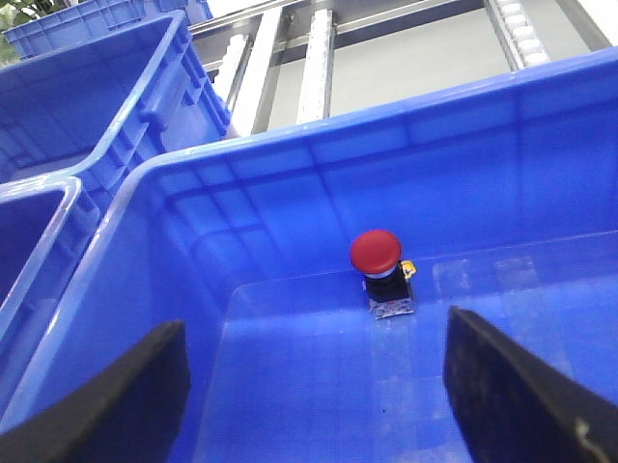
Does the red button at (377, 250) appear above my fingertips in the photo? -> Yes.
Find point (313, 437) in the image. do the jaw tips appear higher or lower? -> Higher.
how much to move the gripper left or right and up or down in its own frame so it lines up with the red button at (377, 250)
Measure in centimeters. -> Right by 4.8 centimeters, then down by 7.2 centimeters.
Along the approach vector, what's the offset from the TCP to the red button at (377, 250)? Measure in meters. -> Approx. 0.222 meters.
